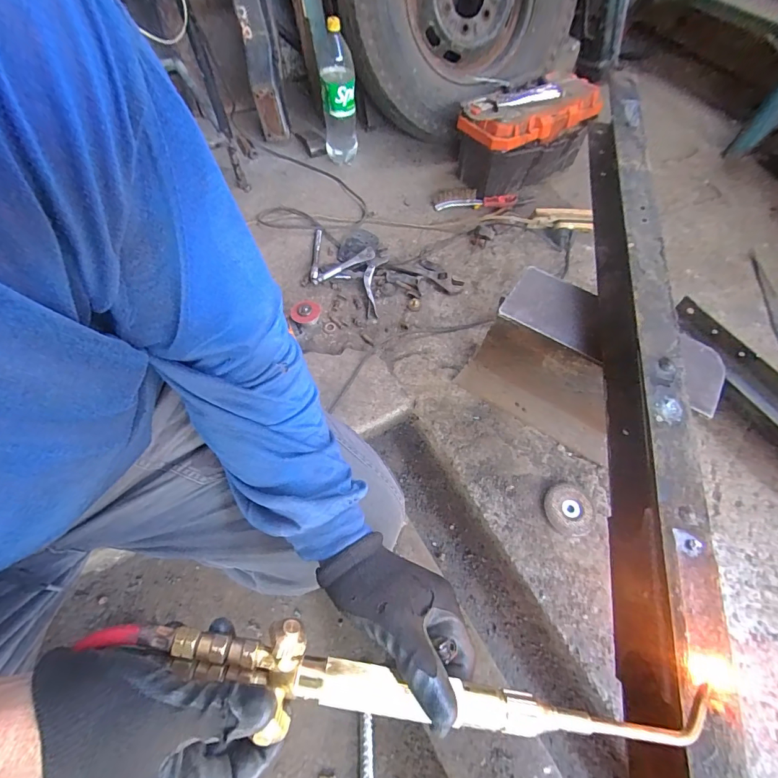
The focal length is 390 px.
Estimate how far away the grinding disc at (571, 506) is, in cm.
69.3
